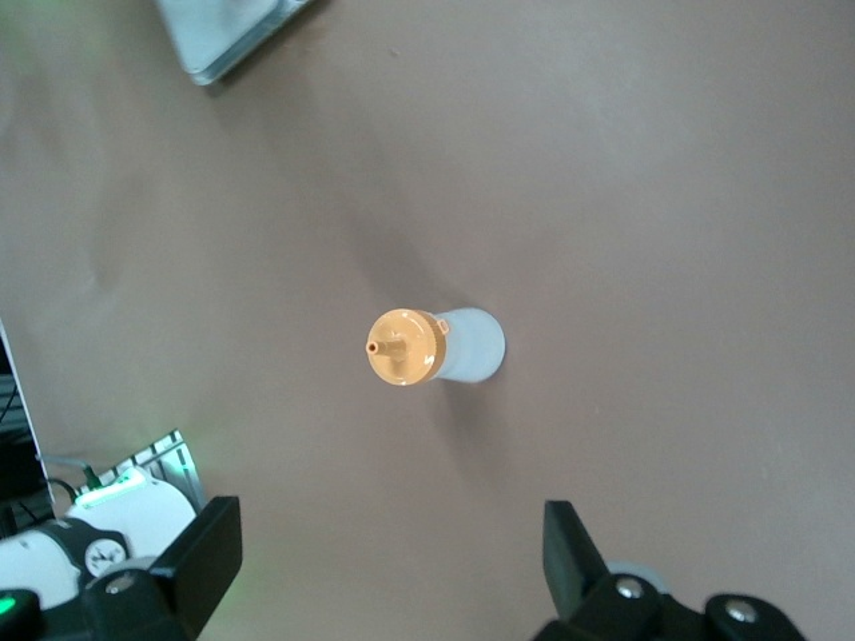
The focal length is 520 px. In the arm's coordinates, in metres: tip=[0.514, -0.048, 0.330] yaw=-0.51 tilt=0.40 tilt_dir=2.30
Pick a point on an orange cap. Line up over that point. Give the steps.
Orange cap: pixel (405, 347)
Going straight down, the gripper lands at: (552, 390)
Gap right in the picture ~ -0.073 m
Gap up in the picture ~ 0.045 m
Picture right, in the arm's axes = (cos(yaw), sin(yaw)) = (cos(-0.51), sin(-0.51)) = (0.873, -0.488)
Picture up, in the arm's axes = (-sin(yaw), cos(yaw)) = (0.488, 0.873)
Move = gap right * picture right + gap up * picture up = -0.073 * (0.873, -0.488) + 0.045 * (0.488, 0.873) = (-0.042, 0.075) m
Goal = tip + move = (0.514, -0.048) + (-0.042, 0.075) = (0.472, 0.027) m
Distance to move = sqrt((-0.042)**2 + 0.075**2) = 0.086 m
Lined up to begin with (within 0.02 m)? 0.086 >= 0.02, so no
